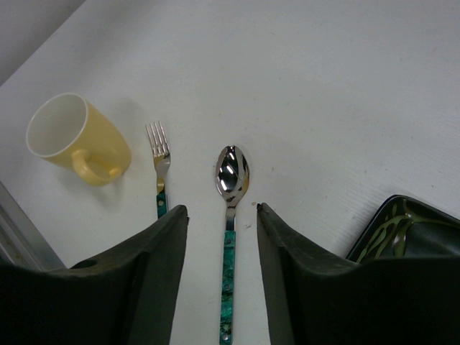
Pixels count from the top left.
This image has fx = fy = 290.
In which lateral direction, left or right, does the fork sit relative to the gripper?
Left
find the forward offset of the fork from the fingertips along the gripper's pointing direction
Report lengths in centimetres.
21.0 centimetres
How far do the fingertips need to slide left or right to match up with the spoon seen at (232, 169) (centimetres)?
0.7 centimetres right
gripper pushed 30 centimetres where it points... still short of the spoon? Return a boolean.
False
